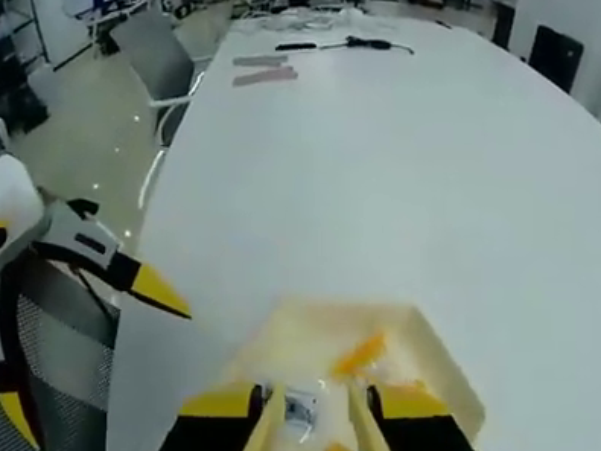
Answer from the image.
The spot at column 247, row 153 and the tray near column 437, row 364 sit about 386 millimetres from each other.
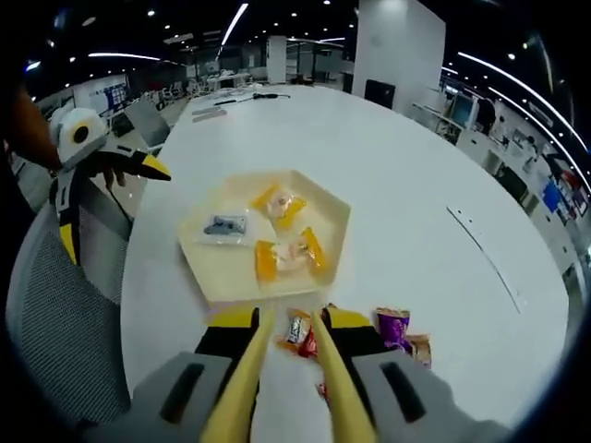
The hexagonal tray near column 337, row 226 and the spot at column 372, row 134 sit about 464 millimetres from each other.
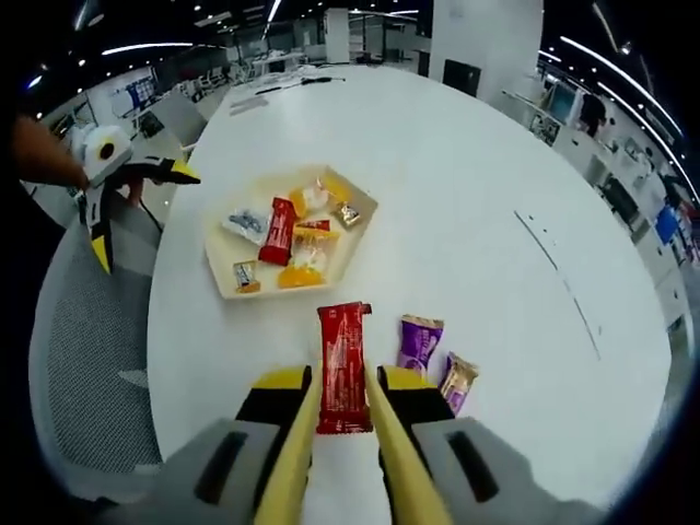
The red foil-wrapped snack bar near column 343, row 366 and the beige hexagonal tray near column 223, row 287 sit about 158 millimetres from each other.
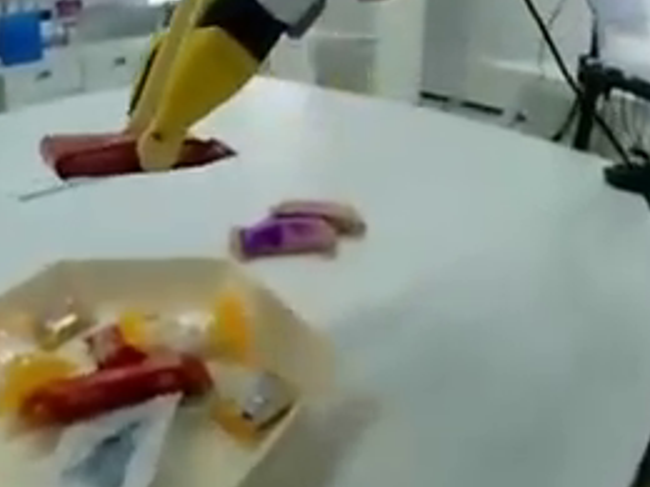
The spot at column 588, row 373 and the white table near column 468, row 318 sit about 90 millimetres from each other.
